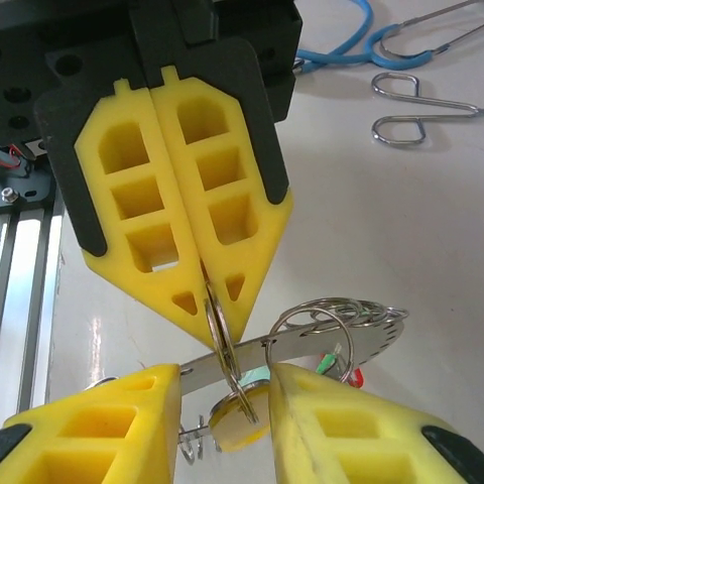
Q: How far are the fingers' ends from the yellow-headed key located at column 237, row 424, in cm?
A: 2.9
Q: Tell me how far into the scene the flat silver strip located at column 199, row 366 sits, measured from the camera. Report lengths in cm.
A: 10.9
